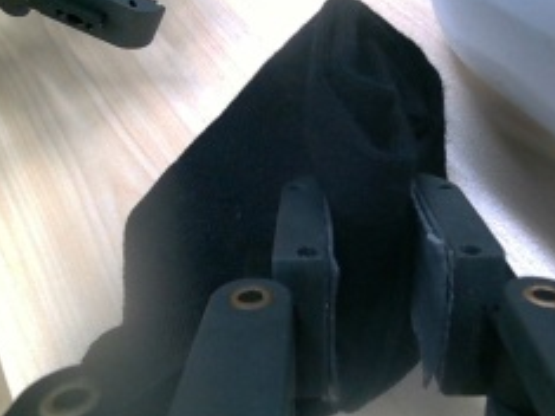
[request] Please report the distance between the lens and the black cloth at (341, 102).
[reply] 9.0 centimetres from the camera.
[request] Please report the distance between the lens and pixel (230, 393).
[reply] 5.4 centimetres from the camera.
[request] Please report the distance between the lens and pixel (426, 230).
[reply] 8.0 centimetres from the camera.
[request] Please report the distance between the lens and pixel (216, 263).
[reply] 10.1 centimetres from the camera.
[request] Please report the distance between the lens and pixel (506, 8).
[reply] 10.7 centimetres from the camera.
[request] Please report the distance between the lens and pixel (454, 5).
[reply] 13.4 centimetres from the camera.
